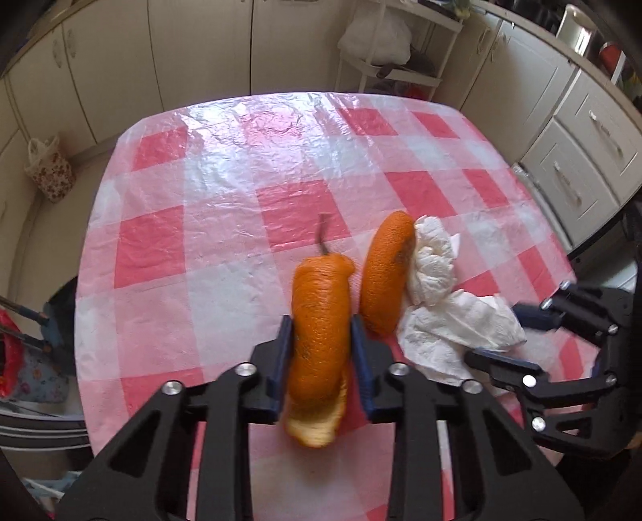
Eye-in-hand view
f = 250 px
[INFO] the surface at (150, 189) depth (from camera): 161 millimeters
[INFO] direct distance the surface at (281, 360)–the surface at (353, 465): 80 millimeters
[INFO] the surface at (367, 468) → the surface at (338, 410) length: 51 millimeters
